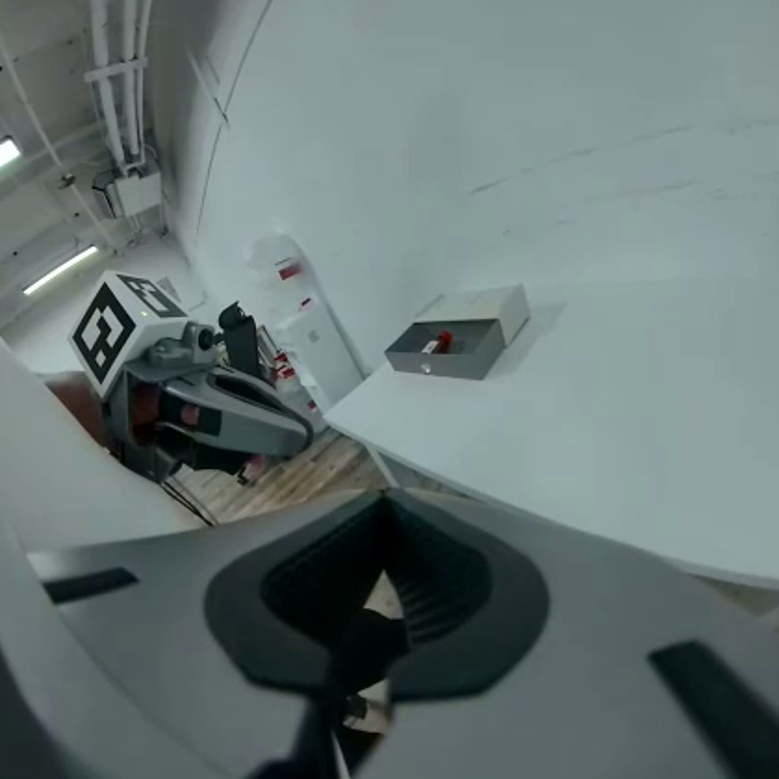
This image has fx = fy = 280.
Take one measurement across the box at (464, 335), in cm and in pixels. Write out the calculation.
Physical span ≈ 27.4 cm
Endpoints: (392, 345), (519, 329)
Span in the image = sqrt((519 - 392)^2 + (345 - 329)^2) = 128 px
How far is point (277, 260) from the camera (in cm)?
112.7
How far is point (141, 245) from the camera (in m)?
2.771
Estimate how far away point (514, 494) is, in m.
0.263
